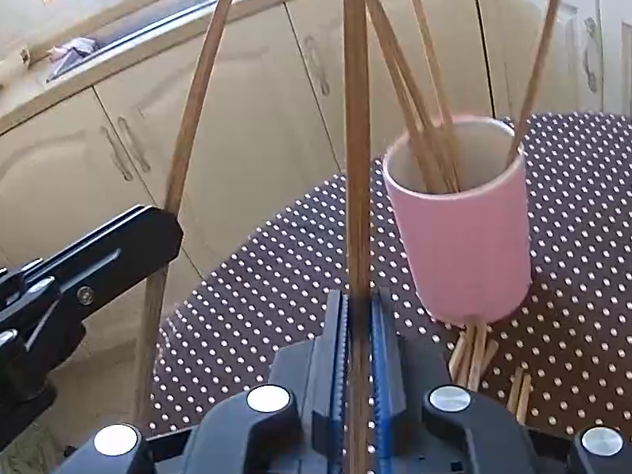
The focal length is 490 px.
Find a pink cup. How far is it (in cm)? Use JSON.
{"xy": [467, 245], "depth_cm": 25.5}
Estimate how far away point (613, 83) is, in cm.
74.8
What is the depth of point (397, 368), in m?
0.09
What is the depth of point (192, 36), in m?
0.89
